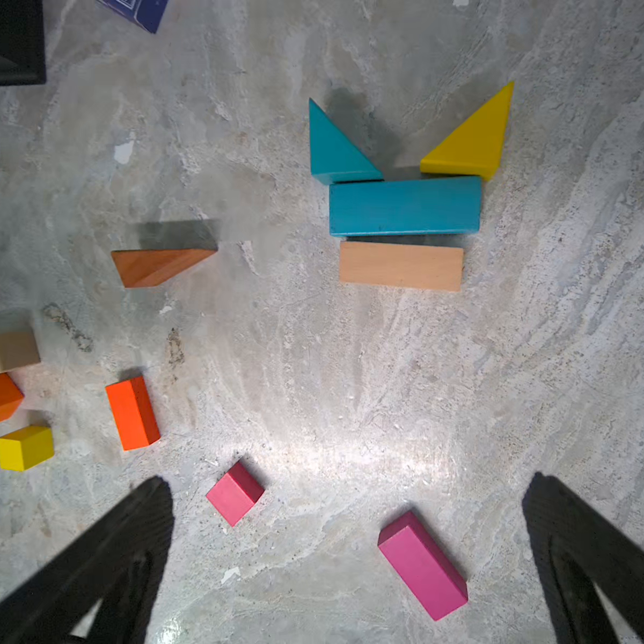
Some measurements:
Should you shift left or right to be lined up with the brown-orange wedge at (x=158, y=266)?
From what I can see, left.
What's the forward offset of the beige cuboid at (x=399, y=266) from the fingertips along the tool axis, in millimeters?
Roughly 149 millimeters ahead of the tips.
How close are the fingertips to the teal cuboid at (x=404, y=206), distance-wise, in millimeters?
I'd put it at 169 millimeters.
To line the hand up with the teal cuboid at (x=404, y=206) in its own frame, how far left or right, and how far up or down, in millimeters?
The gripper should go 34 millimeters right and 47 millimeters up.
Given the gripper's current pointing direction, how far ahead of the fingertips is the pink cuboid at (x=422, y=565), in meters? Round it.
0.08 meters more.
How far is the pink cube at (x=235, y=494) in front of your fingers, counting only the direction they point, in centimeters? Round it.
Estimated 12 centimeters.
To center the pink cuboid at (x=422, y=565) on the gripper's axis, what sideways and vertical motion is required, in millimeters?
You'd move 50 millimeters right and 153 millimeters down.
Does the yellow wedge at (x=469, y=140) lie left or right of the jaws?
Right, no doubt.
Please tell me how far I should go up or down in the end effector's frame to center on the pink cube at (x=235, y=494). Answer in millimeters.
The up/down offset of the pink cube at (x=235, y=494) from the tool axis, in the end effector's frame, is 135 millimeters down.
